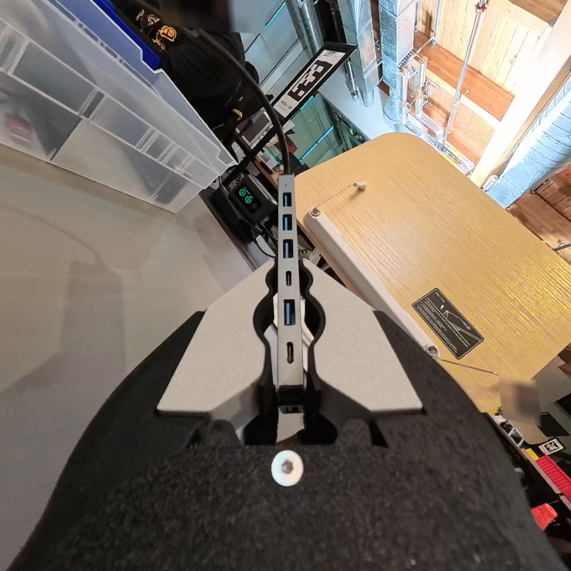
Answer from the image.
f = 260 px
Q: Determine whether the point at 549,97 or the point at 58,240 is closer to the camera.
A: point at 58,240
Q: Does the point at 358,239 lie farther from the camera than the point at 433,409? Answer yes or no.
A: yes
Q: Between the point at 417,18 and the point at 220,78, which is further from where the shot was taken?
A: point at 417,18
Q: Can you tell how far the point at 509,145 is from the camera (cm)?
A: 300.6
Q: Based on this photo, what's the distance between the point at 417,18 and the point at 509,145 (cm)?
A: 224.6
